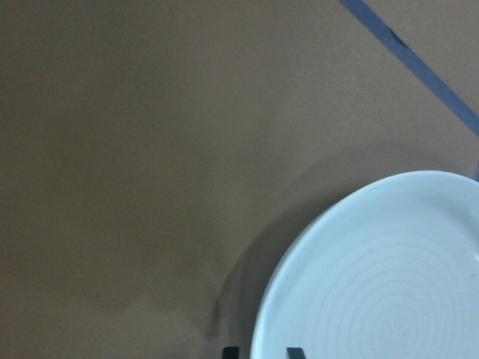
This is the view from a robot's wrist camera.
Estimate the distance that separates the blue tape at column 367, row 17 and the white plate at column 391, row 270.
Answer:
0.139 metres
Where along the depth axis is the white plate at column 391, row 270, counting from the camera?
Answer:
0.194 metres
